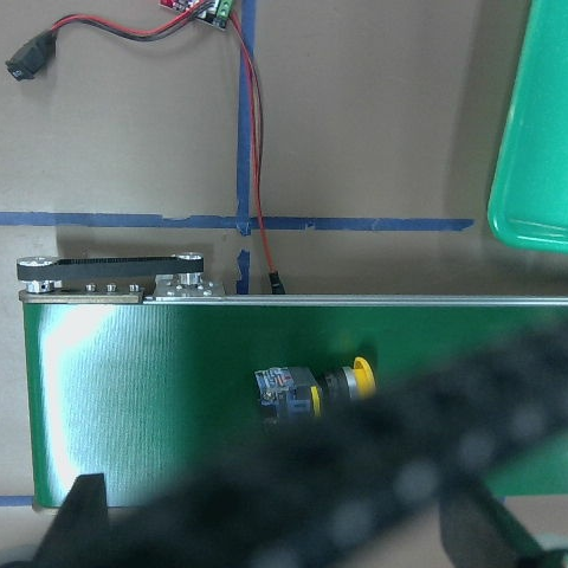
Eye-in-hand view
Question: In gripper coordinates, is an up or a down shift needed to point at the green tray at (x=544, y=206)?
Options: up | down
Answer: up

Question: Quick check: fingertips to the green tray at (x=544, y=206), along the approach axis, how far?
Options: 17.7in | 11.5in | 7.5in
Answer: 11.5in

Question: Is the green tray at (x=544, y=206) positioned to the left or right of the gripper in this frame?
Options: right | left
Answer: right

